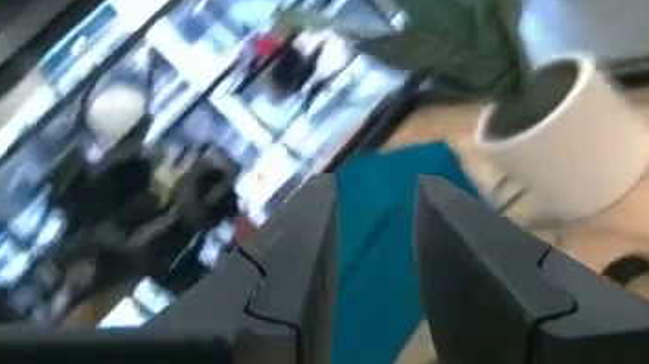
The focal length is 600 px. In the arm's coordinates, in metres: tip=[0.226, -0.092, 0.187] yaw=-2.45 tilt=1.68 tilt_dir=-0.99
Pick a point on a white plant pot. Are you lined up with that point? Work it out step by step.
White plant pot: at (578, 159)
Spot straight below the gripper: below the picture
Offset right in the picture ≈ 0.054 m
Offset up in the picture ≈ 0.274 m
Picture right, in the arm's axes = (cos(yaw), sin(yaw)) = (cos(-2.45), sin(-2.45)) = (-0.770, -0.638)
Picture up, in the arm's axes = (-sin(yaw), cos(yaw)) = (0.638, -0.770)
Move = offset right × picture right + offset up × picture up = 0.054 × (-0.770, -0.638) + 0.274 × (0.638, -0.770) = (0.133, -0.245) m
Goal = tip + move = (0.226, -0.092) + (0.133, -0.245) = (0.359, -0.337) m
Length of the move = √(0.133² + (-0.245)²) = 0.279 m
Lined up (within 0.02 m)? 0.279 ≥ 0.02, so no
